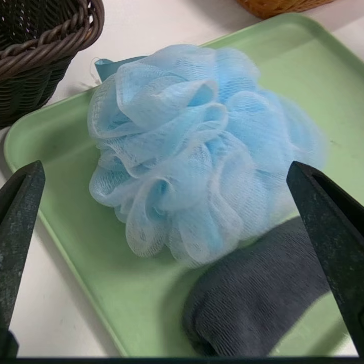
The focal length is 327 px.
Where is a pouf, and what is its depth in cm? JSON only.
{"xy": [189, 146], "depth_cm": 16.0}
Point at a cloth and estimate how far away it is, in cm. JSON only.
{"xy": [251, 298], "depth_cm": 19.1}
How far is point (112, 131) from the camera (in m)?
0.186
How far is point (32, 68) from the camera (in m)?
0.183
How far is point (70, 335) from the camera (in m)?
0.204
